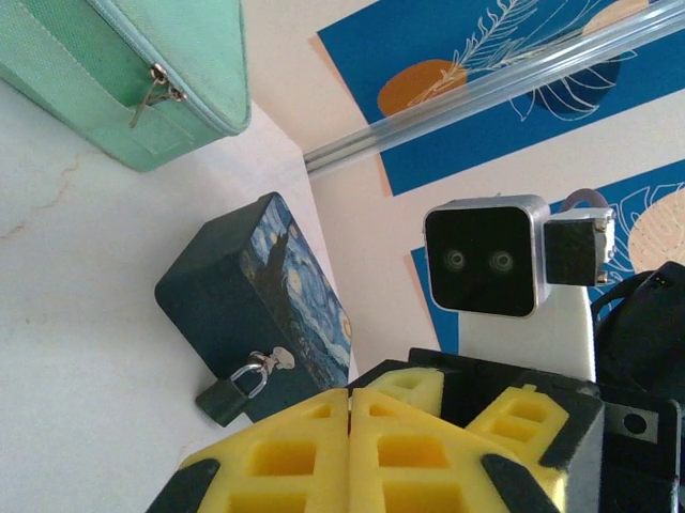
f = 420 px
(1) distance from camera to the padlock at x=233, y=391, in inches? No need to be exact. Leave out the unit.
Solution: 12
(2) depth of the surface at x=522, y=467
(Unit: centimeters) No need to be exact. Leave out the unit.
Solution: 6
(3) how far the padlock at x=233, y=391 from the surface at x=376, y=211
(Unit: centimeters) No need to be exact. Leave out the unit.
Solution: 54
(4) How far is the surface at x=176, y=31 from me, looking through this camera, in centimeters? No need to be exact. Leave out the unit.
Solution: 26
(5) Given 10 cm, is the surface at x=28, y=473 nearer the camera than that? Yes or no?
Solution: No
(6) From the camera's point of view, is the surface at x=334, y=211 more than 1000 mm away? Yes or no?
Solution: No
